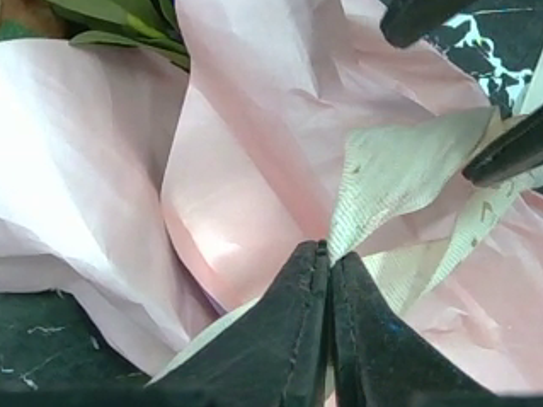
From where this photo was taken, how far away is the spot at (84,147)? Reply in plain English. Answer: Looking through the camera, the spot at (84,147) is about 197 mm away.
Which one's nearer, the spot at (412,373) or the spot at (36,310)? Reply in plain English. Answer: Of the spot at (412,373) and the spot at (36,310), the shallower in depth is the spot at (412,373).
I want to know how far the spot at (196,375) is from the camera. Reply in plain English. Answer: The range from the camera to the spot at (196,375) is 84 mm.
Not the pixel distance, the real one: how far is the spot at (142,138) from the spot at (242,372)? Reply in plain English. Answer: In the real scene, the spot at (142,138) and the spot at (242,372) are separated by 144 mm, point to point.
What is the depth value of the spot at (159,339)? Reply in plain English. Answer: The spot at (159,339) appears at a camera distance of 203 mm.
Which is closer to where the photo was taken from, the spot at (142,138) or the spot at (242,372)? Reply in plain English. Answer: Weighing the spot at (142,138) against the spot at (242,372) for camera distance, the nearer is the spot at (242,372).
